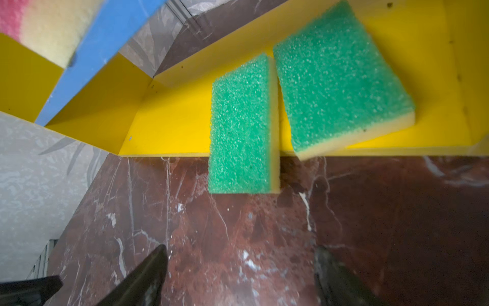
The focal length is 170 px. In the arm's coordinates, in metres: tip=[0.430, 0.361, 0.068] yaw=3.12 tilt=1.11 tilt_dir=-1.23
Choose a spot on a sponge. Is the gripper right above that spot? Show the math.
Sponge: pixel (347, 100)
Going straight down, the gripper lands at: (277, 254)
Offset right in the picture ≈ 0.075 m
Offset up in the picture ≈ 0.081 m
Picture right, in the arm's axes = (cos(yaw), sin(yaw)) = (cos(3.12), sin(3.12)) = (-1.000, 0.022)
Picture up, in the arm's axes = (-sin(yaw), cos(yaw)) = (-0.022, -1.000)
Move = offset right × picture right + offset up × picture up = 0.075 × (-1.000, 0.022) + 0.081 × (-0.022, -1.000) = (-0.077, -0.079) m
New position = tip + move = (0.430, 0.361) + (-0.077, -0.079) = (0.353, 0.282) m
Length of the move = √((-0.077)² + (-0.079)²) = 0.110 m
Lined up (within 0.02 m)? 0.110 ≥ 0.02, so no
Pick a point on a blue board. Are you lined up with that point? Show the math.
Blue board: pixel (123, 16)
Going straight down, the gripper lands at: (277, 254)
Offset right in the picture ≈ 0.011 m, after correcting for the viewing angle (in raw pixels, the point is left of the landing spot)
Offset up in the picture ≈ 0.068 m
Picture right, in the arm's axes = (cos(yaw), sin(yaw)) = (cos(3.12), sin(3.12)) = (-1.000, 0.022)
Picture up, in the arm's axes = (-sin(yaw), cos(yaw)) = (-0.022, -1.000)
Move = offset right × picture right + offset up × picture up = 0.011 × (-1.000, 0.022) + 0.068 × (-0.022, -1.000) = (-0.012, -0.068) m
New position = tip + move = (0.430, 0.361) + (-0.012, -0.068) = (0.418, 0.293) m
Length of the move = √((-0.012)² + (-0.068)²) = 0.069 m
Lined up (within 0.02 m)? 0.069 ≥ 0.02, so no
